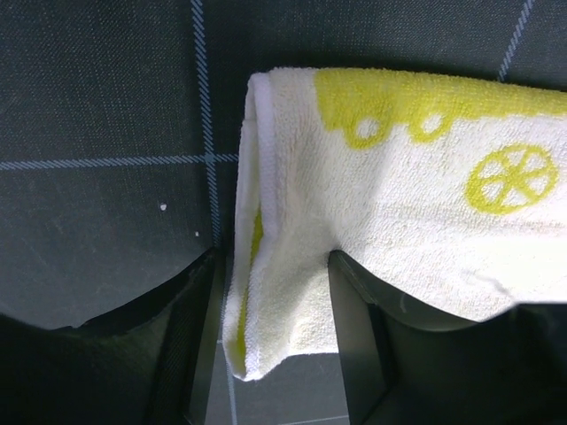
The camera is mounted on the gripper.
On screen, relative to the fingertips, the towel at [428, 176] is higher.
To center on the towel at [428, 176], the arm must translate right.
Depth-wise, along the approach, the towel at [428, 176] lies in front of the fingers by 9 mm.
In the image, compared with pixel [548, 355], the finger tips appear higher.
